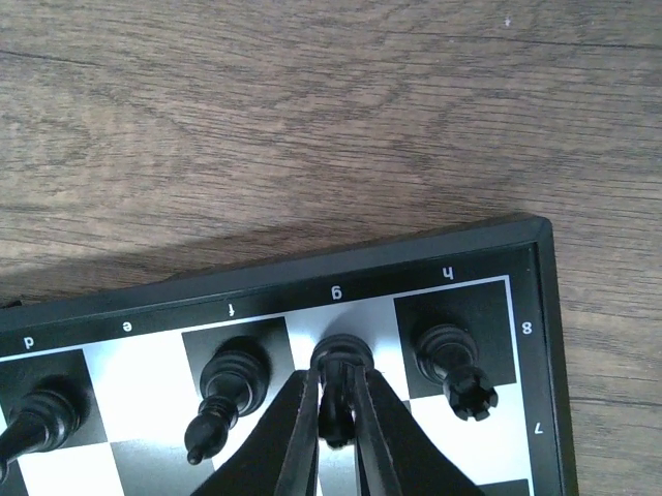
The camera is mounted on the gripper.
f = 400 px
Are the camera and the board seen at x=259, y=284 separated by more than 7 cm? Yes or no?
yes
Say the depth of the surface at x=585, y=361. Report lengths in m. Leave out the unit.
0.132
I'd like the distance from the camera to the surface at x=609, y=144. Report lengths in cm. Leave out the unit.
12.2
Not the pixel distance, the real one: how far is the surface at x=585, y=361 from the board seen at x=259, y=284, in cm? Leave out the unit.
11.0
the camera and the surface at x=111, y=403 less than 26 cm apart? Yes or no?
yes
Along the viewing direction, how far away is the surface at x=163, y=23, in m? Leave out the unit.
0.122
